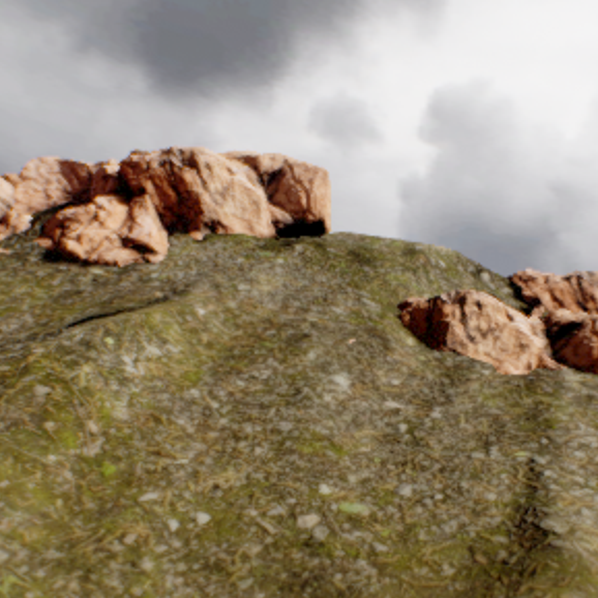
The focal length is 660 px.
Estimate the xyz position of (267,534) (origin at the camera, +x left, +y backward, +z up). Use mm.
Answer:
(1535, -34048, -12441)

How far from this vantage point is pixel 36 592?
1163 inches

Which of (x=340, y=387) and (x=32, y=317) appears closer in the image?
(x=340, y=387)

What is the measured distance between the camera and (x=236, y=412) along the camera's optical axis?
47.0 meters

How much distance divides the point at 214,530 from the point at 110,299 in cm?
3824

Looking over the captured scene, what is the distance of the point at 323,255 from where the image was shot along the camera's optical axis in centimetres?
8097

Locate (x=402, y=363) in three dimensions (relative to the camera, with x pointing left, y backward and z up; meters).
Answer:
(-9.17, -56.84, -5.79)

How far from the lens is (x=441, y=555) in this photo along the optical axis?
101 ft

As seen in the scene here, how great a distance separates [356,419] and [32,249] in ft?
161

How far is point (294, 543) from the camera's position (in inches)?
1305

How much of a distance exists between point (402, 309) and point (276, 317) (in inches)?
552

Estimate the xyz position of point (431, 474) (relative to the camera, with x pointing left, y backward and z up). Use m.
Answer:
(-8.22, -39.23, -10.98)

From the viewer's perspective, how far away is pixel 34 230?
84648mm

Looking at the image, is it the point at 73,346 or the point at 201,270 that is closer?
the point at 73,346

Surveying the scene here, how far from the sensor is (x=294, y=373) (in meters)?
52.7

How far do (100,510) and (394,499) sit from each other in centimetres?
1573

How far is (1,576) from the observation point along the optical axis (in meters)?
30.2

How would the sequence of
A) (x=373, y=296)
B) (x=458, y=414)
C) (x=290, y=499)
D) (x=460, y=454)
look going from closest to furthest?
1. (x=290, y=499)
2. (x=460, y=454)
3. (x=458, y=414)
4. (x=373, y=296)

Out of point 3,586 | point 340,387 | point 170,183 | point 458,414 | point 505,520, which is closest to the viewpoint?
point 3,586

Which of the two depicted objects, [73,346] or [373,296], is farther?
[373,296]

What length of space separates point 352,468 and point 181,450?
35.3 feet

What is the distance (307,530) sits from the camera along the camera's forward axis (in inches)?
1342

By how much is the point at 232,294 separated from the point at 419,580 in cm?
4290
